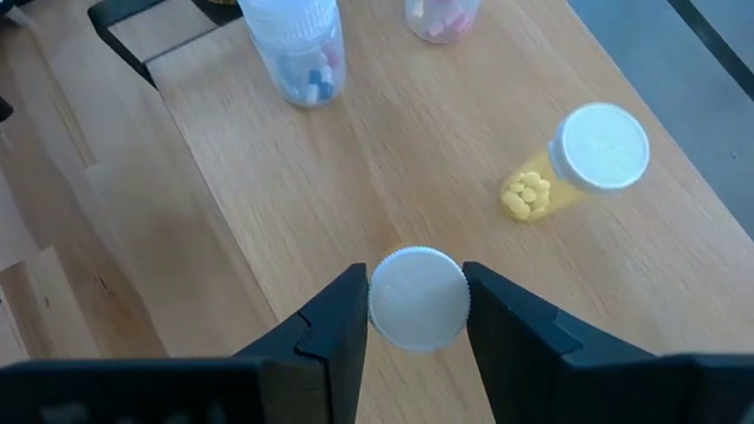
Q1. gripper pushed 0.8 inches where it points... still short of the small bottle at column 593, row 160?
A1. no

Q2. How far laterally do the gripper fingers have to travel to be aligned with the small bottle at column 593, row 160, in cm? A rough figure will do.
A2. Best guess: 5 centimetres right.

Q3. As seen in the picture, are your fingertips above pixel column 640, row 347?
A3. Yes.

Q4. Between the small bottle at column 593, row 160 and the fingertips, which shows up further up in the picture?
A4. The small bottle at column 593, row 160 is further up in the picture.

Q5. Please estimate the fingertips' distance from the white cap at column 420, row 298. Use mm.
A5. Around 14 millimetres, I'd say.

